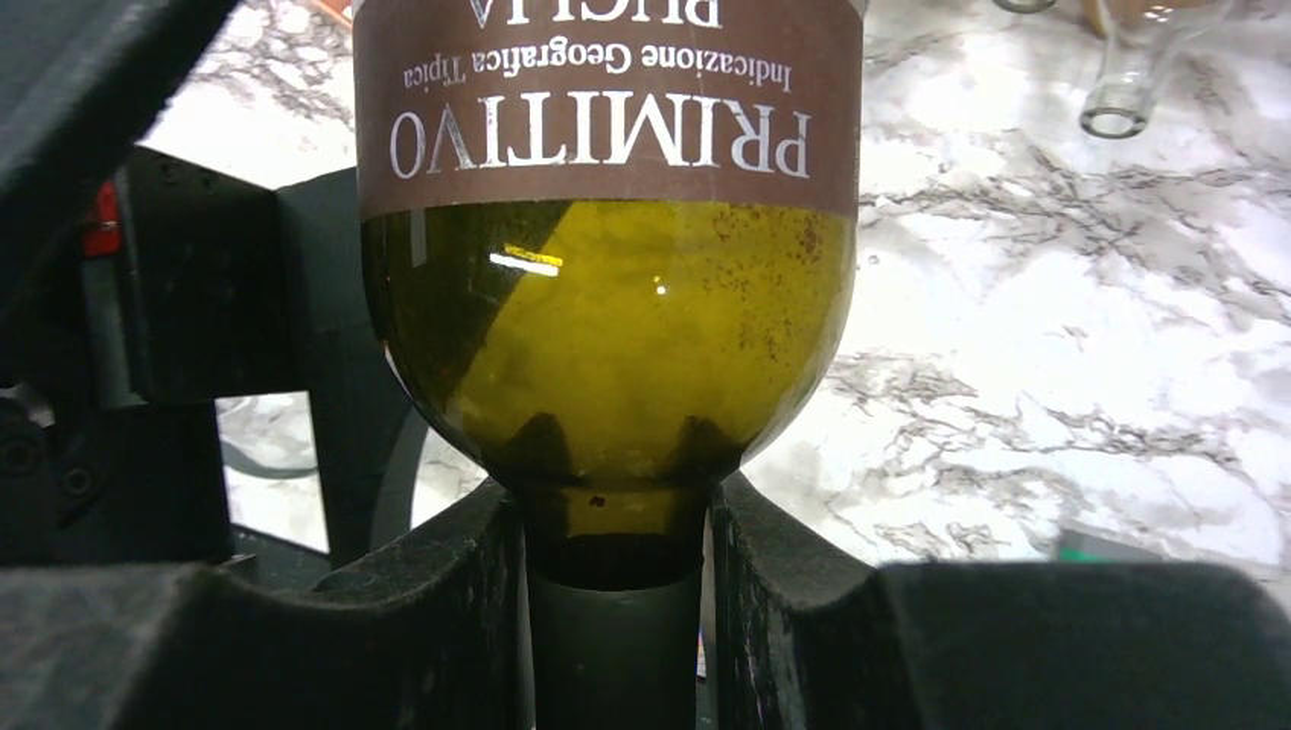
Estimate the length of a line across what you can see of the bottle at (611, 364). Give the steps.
Actual size: about 6.9 cm
Opposite edges: (392, 364), (827, 364)
Size in pixels = 827 - 392 = 435 px
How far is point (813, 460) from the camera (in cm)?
40.1
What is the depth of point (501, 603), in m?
0.096
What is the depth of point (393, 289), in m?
0.097
